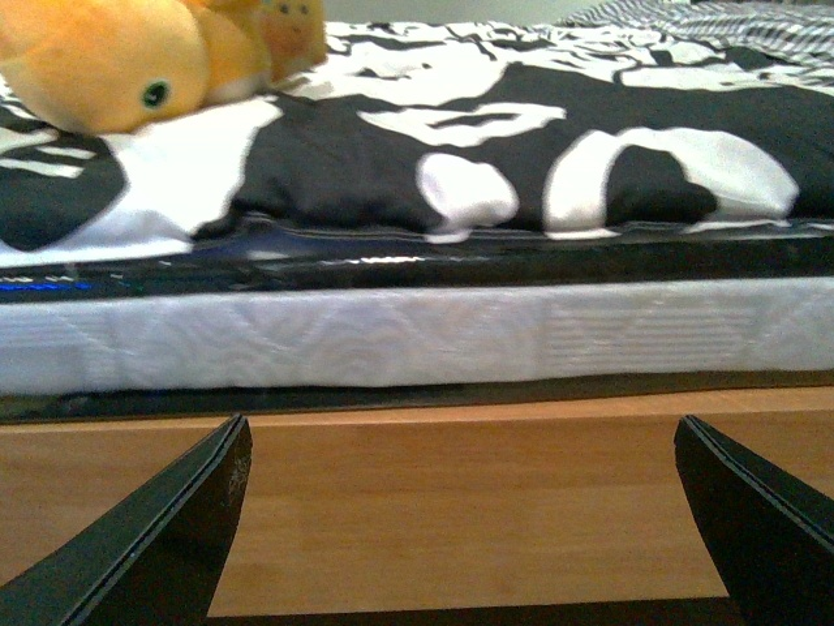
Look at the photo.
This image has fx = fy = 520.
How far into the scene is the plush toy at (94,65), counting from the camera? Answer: About 0.275 m.
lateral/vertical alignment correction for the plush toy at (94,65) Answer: Left 0.182 m, up 0.049 m.
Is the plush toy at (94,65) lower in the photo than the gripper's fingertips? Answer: No.
